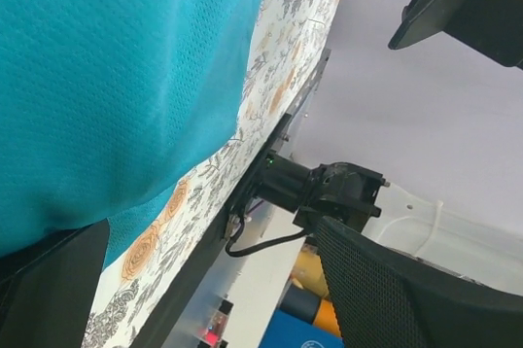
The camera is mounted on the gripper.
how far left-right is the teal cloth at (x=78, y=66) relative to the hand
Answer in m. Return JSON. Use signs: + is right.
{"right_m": -0.027}

